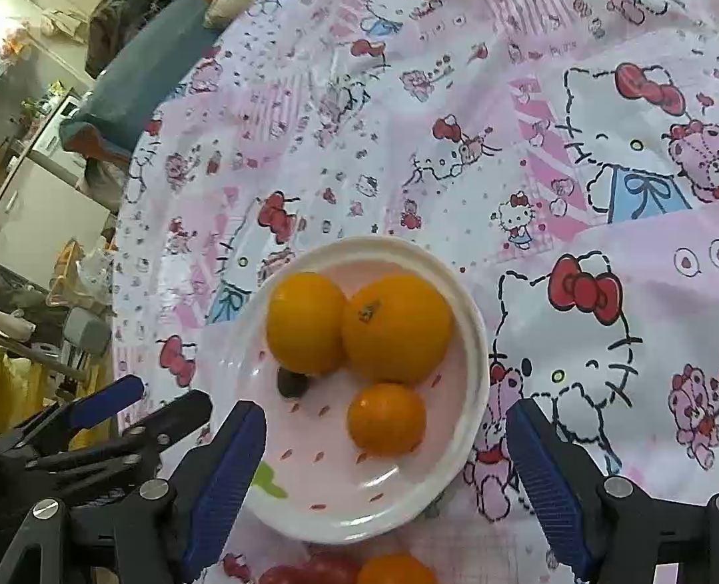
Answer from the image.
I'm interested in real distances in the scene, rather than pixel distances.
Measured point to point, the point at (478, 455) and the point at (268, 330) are 145 mm apart.
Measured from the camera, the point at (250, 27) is 511 mm away.
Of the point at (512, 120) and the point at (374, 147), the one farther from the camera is the point at (374, 147).
